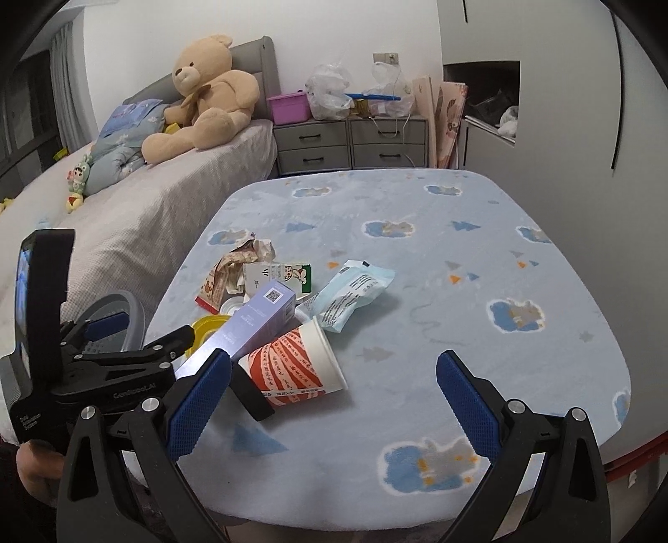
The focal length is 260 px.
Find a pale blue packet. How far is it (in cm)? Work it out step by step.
Location: (358, 283)
Endpoints: (331, 279), (357, 307)
Apparent size = √((357 - 331)² + (307 - 279)²) = 38 px
True size ≈ 4.1 cm
Distance = focal length × true size / apparent size = 260 × 4.1 / 38 = 28.1 cm
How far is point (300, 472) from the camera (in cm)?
17.4
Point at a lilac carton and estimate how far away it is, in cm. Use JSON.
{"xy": [263, 317], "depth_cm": 23.6}
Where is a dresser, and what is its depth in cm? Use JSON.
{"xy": [314, 145], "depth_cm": 141.0}
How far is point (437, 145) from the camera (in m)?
1.353
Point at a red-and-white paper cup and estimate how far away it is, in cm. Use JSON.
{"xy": [295, 368], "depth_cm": 19.1}
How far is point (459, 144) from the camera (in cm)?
125.6
